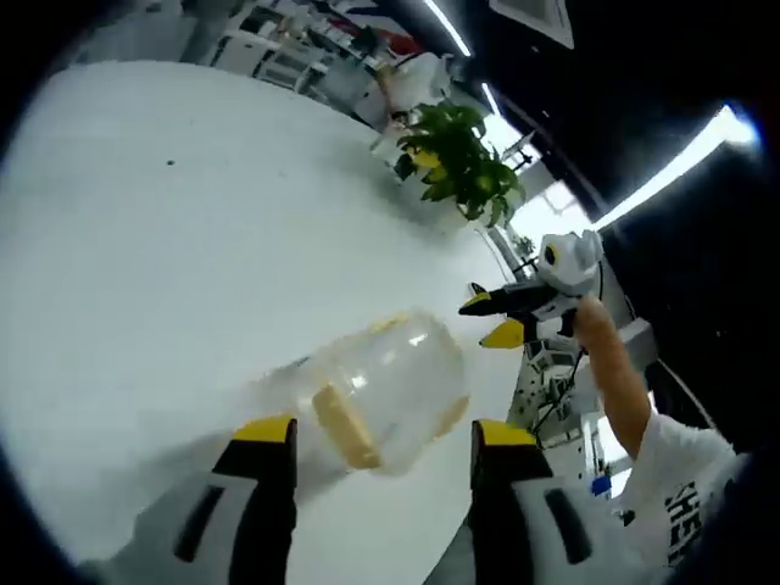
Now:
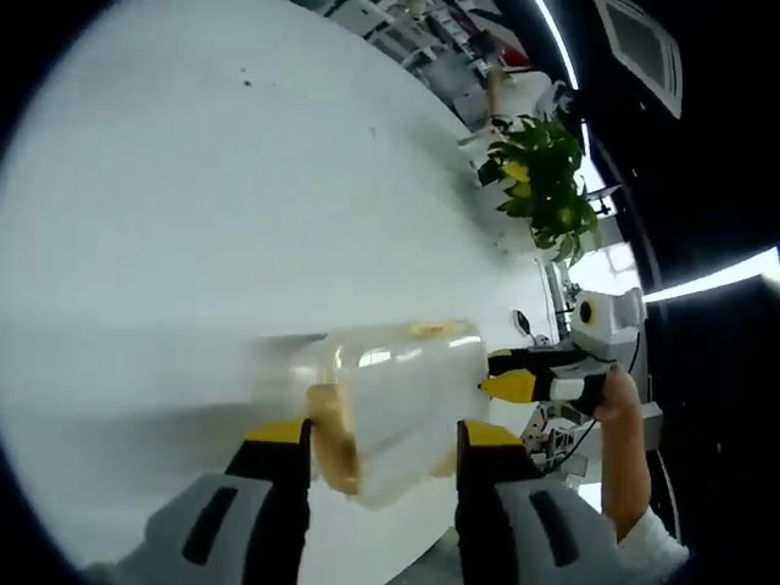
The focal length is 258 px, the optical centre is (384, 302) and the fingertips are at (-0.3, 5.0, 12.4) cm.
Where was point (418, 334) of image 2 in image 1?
[379, 330]
